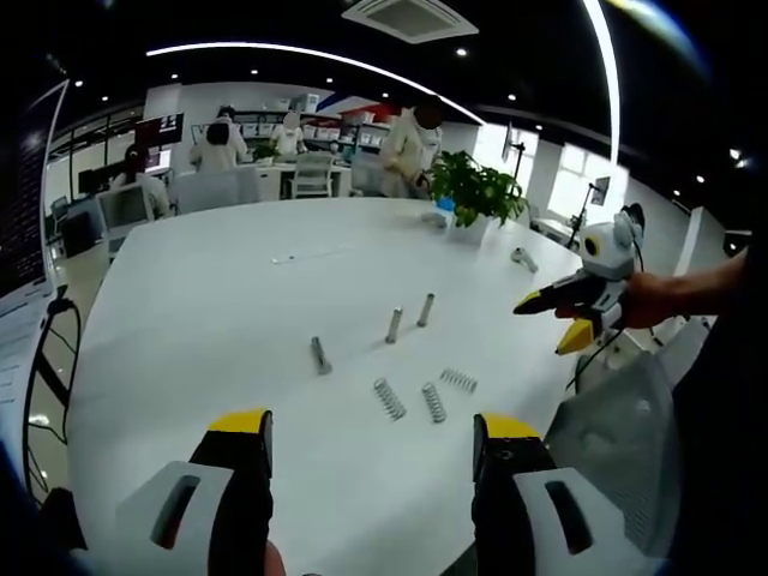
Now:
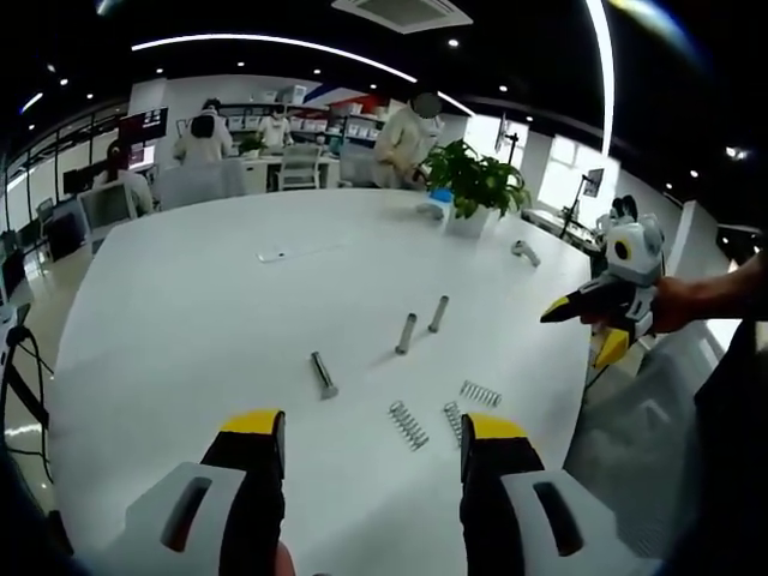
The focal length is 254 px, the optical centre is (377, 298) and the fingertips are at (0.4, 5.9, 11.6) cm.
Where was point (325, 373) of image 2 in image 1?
[322, 354]
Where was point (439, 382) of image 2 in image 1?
[422, 367]
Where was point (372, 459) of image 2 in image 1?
[356, 425]
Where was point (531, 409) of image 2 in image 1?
[510, 396]
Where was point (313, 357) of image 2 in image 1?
[313, 341]
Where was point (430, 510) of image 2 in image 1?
[407, 473]
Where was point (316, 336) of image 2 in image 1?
[316, 325]
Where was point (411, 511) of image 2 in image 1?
[389, 473]
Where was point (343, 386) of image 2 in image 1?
[336, 365]
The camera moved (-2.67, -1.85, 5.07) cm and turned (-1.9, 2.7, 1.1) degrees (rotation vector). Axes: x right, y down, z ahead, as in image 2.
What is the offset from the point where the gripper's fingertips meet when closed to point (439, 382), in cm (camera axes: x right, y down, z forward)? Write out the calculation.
Same point in image 1: (422, 367)
Lens distortion: too large to triangulate
Depth by eye ≈ 28.9 cm
Right of the camera ≈ 7.5 cm
Down from the camera ≈ 10.1 cm
Offset = (right, down, depth) - fingertips = (7.5, 10.1, 28.9) - (0.4, 5.9, 11.6) = (7.1, 4.2, 17.3) cm
Between the fingers? no
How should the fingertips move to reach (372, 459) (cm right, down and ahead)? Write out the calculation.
Same point in image 1: (356, 425)
Lens distortion: too large to triangulate
Depth by eye ≈ 19.8 cm
Right of the camera ≈ -0.5 cm
Down from the camera ≈ 14.6 cm
Offset = (right, down, depth) - fingertips = (-0.5, 14.6, 19.8) - (0.4, 5.9, 11.6) = (-0.9, 8.7, 8.2) cm
Between the fingers? no
